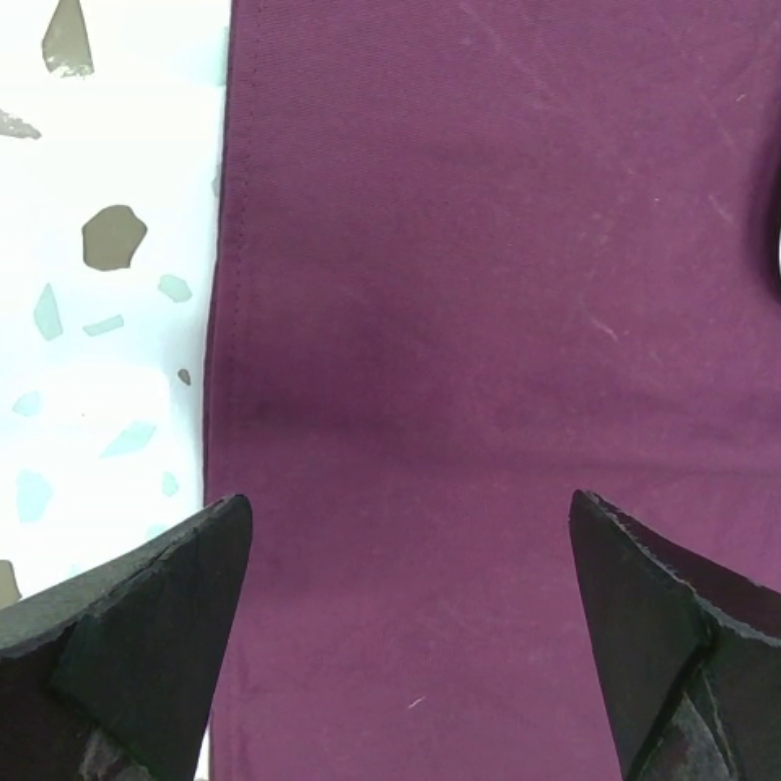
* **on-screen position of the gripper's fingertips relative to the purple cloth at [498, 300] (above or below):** Below.
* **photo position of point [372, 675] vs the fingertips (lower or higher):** Lower.
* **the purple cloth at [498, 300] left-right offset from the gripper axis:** Right by 0.025 meters.
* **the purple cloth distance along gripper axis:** 0.072 meters.
